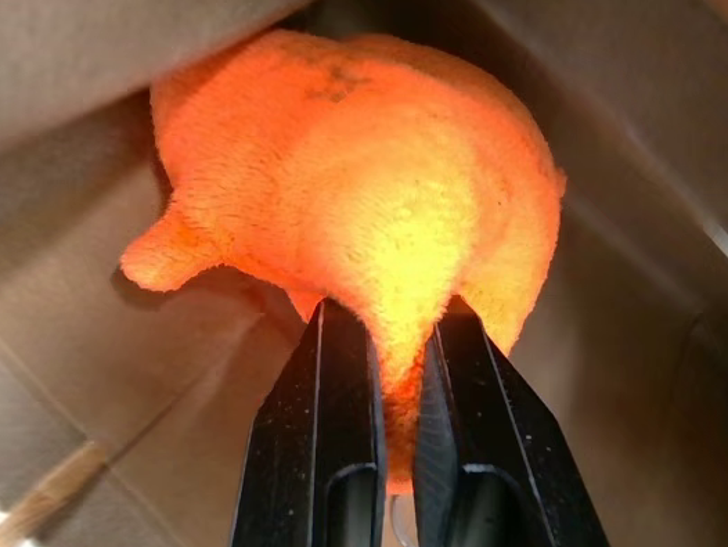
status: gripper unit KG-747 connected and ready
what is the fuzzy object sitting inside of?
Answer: a brown cardboard box or bag
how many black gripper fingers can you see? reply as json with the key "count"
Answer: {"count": 2}
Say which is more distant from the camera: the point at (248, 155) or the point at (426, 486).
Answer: the point at (248, 155)
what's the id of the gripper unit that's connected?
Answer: the connected gripper unit is KG-747.
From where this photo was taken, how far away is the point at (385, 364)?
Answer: about 7.6 centimetres
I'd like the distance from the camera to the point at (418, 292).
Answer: about 7.9 centimetres
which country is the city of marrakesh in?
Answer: marrakesh is in morocco.
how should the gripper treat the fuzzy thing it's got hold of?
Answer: squeeze gently, it's soft
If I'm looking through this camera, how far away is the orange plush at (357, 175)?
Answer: about 8.6 centimetres
